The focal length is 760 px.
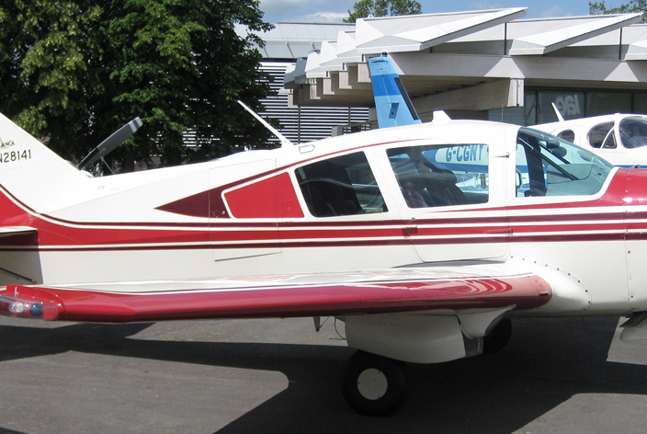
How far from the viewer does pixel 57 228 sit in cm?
695

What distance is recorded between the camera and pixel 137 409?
18.9 ft

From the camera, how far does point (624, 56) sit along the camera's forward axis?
22562mm

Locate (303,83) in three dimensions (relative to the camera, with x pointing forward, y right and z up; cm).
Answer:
(3363, -84, 585)

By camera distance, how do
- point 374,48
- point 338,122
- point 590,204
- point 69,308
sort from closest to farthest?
point 69,308
point 590,204
point 374,48
point 338,122

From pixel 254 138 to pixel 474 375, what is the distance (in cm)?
1716

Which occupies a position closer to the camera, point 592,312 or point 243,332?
point 592,312

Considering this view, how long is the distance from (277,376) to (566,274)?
106 inches

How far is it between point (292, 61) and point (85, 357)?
3867 centimetres

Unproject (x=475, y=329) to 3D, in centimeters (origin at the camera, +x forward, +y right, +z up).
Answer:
(530, 108, -80)

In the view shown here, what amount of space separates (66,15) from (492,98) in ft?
39.7

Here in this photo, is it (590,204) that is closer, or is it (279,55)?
(590,204)

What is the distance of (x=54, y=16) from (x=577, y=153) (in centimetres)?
1629

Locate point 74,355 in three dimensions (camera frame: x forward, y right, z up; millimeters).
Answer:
(7480, -2423, -1356)

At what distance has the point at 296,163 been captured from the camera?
6.28 meters

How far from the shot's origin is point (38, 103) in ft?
65.1

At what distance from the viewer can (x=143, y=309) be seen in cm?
349

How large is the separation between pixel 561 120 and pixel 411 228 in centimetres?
918

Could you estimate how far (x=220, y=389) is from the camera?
632 centimetres

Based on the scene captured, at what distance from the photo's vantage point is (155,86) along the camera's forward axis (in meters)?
19.8

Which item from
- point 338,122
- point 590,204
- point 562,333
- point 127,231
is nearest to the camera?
point 590,204

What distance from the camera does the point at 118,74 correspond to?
65.2 ft

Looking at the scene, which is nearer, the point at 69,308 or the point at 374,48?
the point at 69,308
